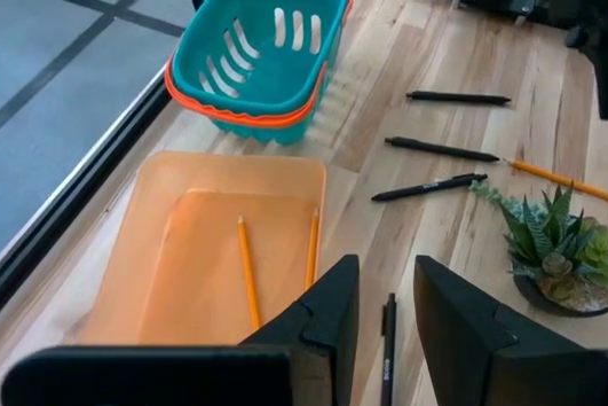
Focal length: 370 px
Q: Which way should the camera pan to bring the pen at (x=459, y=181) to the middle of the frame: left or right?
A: right
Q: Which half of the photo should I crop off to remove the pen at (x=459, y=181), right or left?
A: right
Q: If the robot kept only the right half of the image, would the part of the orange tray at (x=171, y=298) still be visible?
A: no
